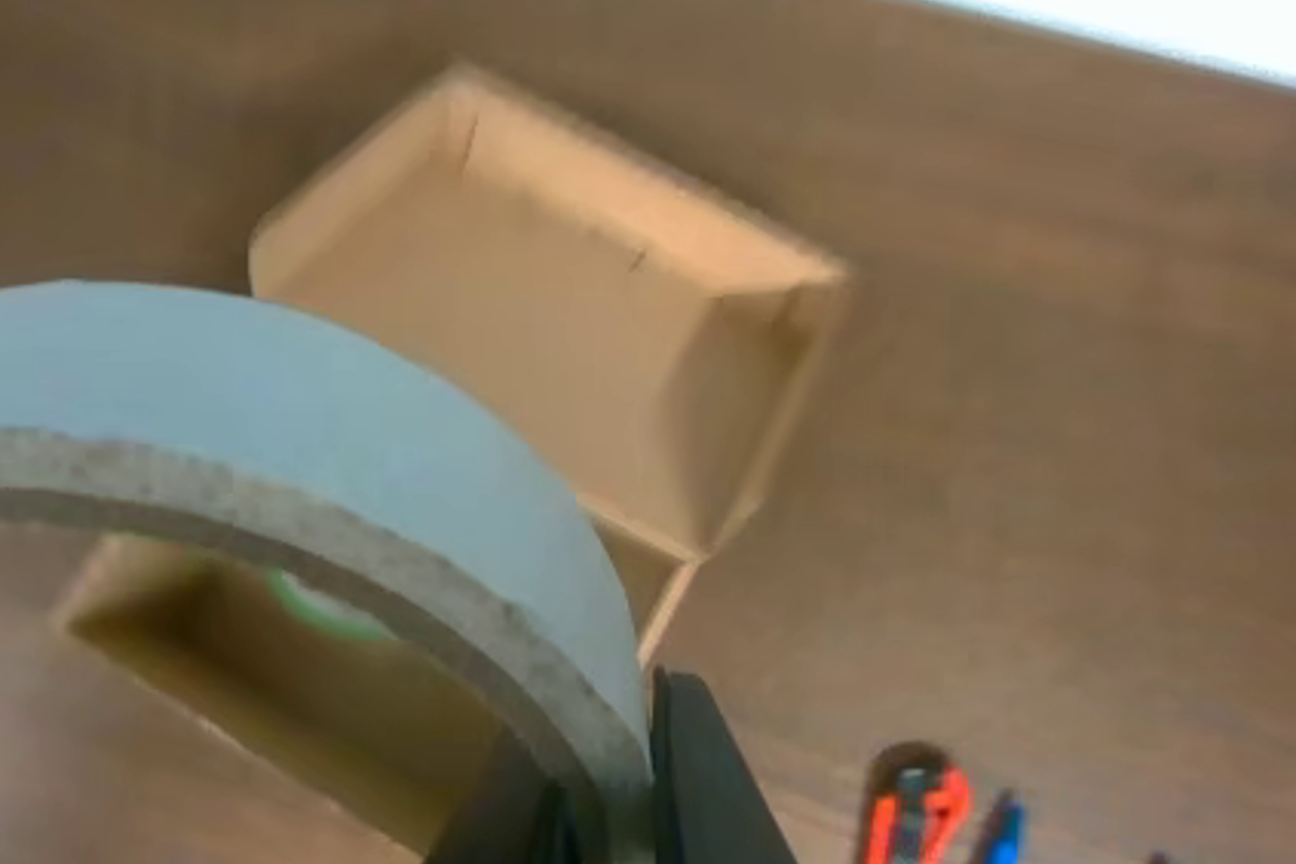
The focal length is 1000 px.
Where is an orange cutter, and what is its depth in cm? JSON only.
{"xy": [920, 813], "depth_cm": 42.1}
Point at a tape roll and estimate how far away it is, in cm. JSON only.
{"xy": [151, 409], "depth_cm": 6.3}
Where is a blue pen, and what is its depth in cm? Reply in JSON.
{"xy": [1003, 850], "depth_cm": 42.1}
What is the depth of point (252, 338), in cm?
7.6
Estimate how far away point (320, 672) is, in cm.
43.4
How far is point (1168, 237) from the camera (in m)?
0.496
